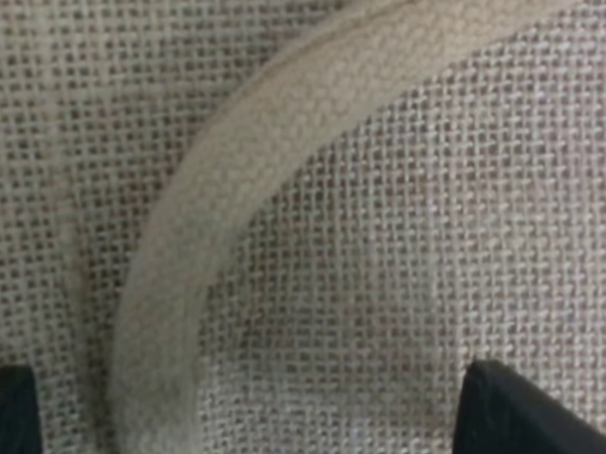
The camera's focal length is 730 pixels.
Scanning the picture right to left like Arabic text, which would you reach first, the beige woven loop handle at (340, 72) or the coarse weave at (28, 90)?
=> the beige woven loop handle
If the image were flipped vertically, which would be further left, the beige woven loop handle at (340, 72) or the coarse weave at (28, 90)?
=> the coarse weave
